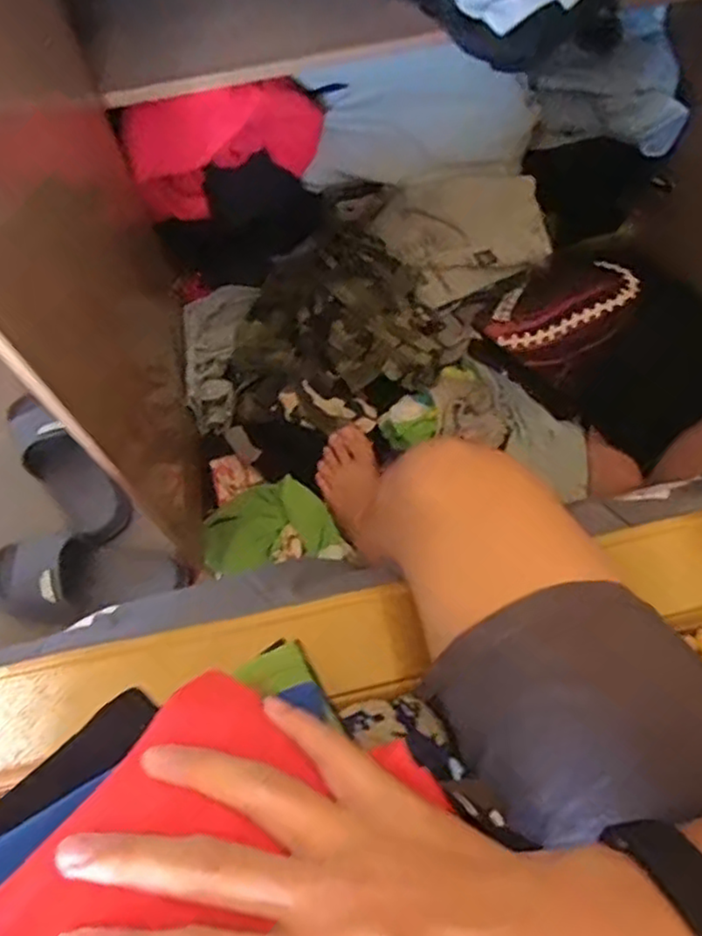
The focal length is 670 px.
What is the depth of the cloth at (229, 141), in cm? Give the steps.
Endpoints: (127, 159), (324, 120)
Real size ≈ 27.0 cm
Size in pixels = √((324 - 127)² + (159 - 120)²) = 201 px
Depth = focal length · real size / size in pixels = 670 · 27.0 / 201 = 90.0 cm
